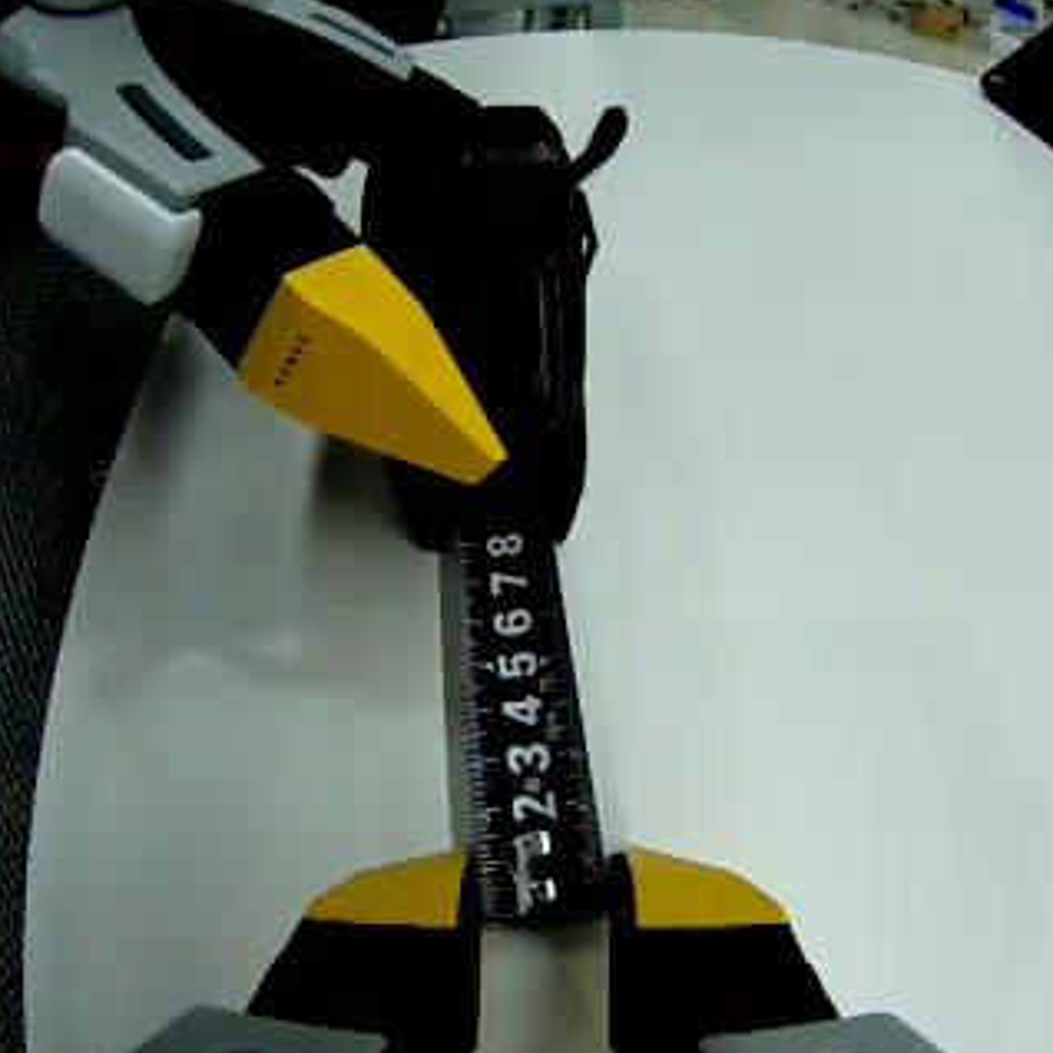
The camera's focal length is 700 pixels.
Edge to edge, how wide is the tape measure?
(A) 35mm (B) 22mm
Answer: B
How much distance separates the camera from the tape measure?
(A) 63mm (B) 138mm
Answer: B
